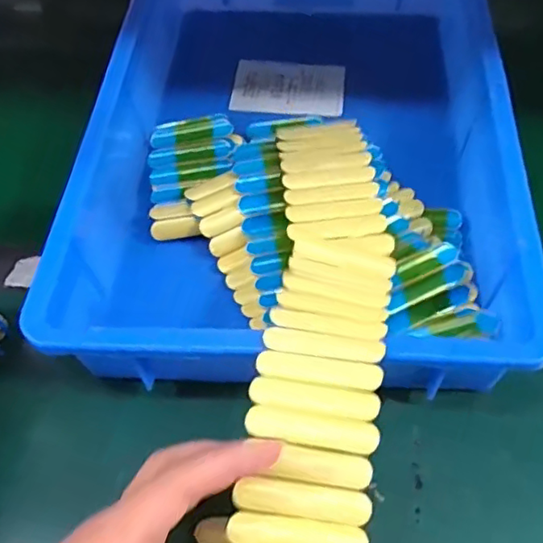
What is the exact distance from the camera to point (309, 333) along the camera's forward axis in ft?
1.027

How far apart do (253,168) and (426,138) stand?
0.550 ft

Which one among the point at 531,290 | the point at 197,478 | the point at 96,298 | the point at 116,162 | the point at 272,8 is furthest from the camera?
the point at 272,8

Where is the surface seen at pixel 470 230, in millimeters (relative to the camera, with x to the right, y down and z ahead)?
(146, -30, 429)

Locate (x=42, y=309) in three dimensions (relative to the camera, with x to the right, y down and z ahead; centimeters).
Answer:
(-12.5, 2.1, 33.2)

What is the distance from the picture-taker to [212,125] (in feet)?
1.564

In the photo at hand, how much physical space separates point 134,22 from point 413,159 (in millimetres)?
249

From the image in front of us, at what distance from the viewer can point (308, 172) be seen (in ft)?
1.353

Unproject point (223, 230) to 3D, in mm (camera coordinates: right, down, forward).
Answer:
(-34, -29, 429)

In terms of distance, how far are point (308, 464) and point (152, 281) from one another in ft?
0.643

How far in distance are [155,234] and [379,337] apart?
19.9 cm

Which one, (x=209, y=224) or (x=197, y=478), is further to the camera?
(x=209, y=224)

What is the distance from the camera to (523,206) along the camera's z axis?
352 mm

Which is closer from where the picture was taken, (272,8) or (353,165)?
(353,165)

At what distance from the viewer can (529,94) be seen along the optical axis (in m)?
1.745

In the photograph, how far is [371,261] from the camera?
1.190ft

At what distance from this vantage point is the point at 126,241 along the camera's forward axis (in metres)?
0.444

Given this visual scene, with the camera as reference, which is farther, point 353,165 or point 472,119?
point 472,119

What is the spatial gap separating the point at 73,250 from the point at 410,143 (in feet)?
0.952

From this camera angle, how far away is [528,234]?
34.0 cm

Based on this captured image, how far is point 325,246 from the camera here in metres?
0.370

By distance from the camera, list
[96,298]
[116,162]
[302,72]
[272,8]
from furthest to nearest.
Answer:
[272,8], [302,72], [116,162], [96,298]

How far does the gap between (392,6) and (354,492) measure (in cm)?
49.3
